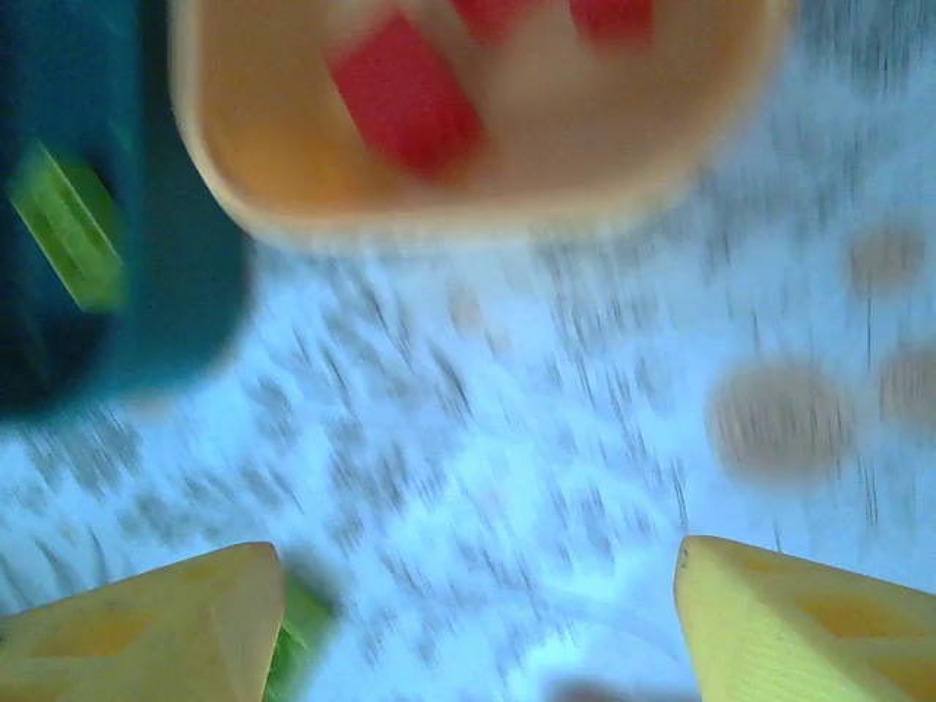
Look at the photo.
Q: From the tips of the fingers, how far forward along the approach axis is the dark teal tray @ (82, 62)? [inches]
A: 9.4
Q: Lateral offset direction of the dark teal tray relative to the TCP: left or right?
A: left
